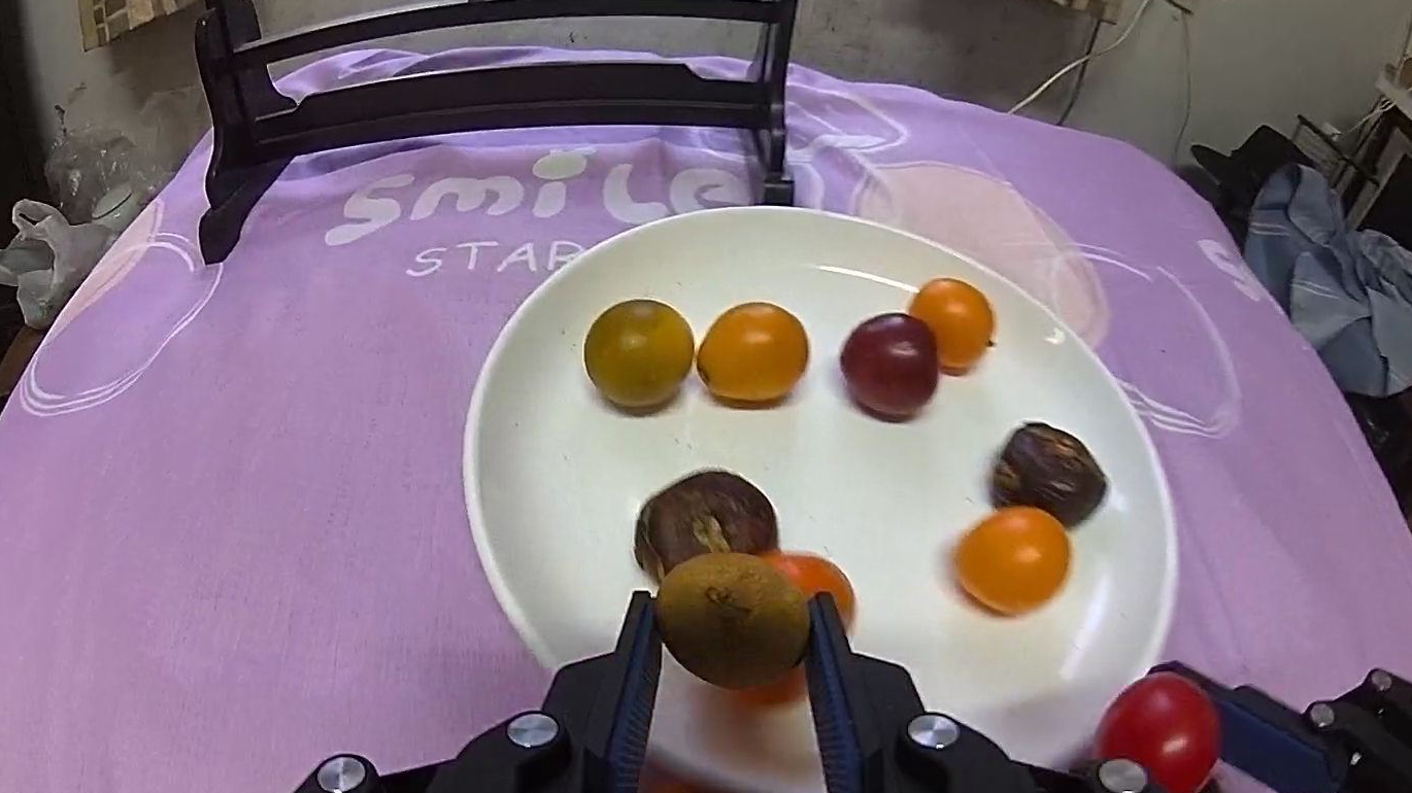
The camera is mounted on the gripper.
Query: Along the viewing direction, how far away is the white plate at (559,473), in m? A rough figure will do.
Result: 0.21 m
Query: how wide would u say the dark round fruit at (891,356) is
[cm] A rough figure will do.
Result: 4 cm
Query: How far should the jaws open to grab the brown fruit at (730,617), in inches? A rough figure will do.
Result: 1 in
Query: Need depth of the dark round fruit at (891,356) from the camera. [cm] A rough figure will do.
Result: 22 cm
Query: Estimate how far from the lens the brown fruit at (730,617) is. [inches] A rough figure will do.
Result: 4 in
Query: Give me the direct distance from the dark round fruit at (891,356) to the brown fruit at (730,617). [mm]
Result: 145 mm
